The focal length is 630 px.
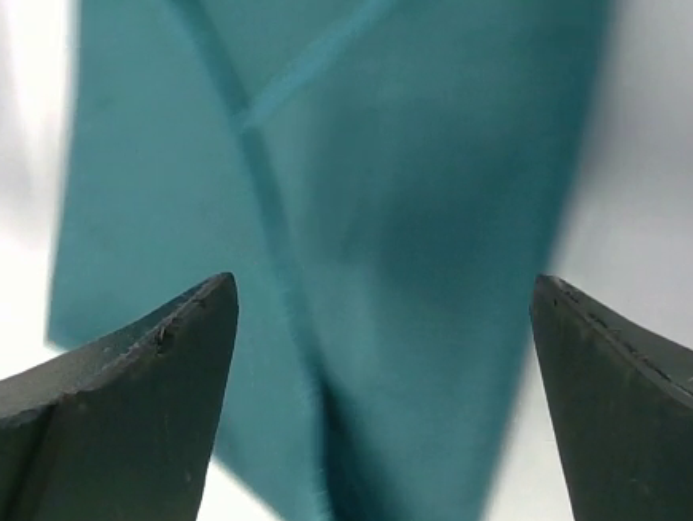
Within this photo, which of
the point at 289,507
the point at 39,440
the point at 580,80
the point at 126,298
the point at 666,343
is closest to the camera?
the point at 39,440

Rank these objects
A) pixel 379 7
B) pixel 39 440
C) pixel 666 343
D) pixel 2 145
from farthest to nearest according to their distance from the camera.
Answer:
1. pixel 2 145
2. pixel 379 7
3. pixel 666 343
4. pixel 39 440

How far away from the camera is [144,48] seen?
24.5 centimetres

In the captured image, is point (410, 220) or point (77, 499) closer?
point (77, 499)

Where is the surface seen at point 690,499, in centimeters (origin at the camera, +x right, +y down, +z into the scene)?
(4.0, 2.8, 7.2)

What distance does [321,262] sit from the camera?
206mm

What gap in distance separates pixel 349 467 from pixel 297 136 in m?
0.110

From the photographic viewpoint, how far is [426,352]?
0.609 ft

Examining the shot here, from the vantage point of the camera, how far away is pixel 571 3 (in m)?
0.141

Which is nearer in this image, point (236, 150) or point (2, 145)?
point (236, 150)

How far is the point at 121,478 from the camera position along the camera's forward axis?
0.092 m

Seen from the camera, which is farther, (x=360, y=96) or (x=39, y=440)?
(x=360, y=96)

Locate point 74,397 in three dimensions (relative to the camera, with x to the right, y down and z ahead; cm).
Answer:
(-3.4, 1.7, 8.1)

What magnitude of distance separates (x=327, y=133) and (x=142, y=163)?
9.5 cm

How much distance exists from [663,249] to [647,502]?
83 mm

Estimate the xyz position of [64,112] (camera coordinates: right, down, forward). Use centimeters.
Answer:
(-13.1, -6.9, 29.3)

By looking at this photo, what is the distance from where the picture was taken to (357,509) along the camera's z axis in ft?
0.673

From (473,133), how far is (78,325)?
199mm

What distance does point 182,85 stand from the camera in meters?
0.236

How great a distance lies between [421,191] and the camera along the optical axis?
18.1 centimetres

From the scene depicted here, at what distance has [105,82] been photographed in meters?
0.263

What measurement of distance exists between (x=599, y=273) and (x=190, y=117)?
0.158 metres
